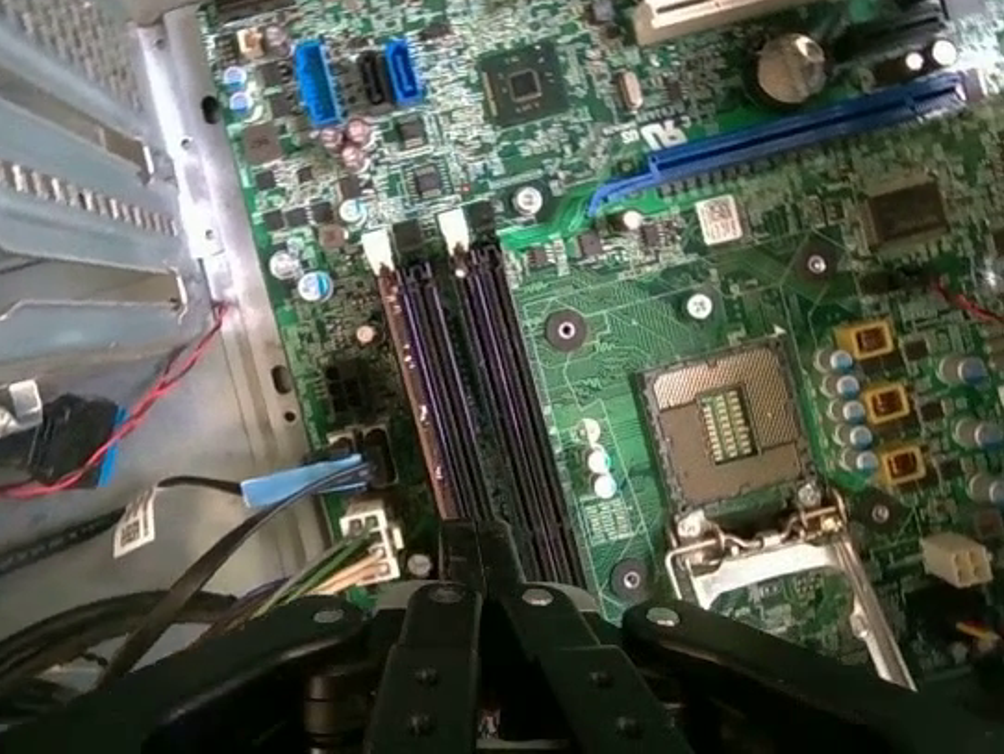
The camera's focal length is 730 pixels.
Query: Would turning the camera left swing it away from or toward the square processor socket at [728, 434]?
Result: away from
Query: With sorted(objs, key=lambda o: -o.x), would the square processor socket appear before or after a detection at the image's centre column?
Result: before
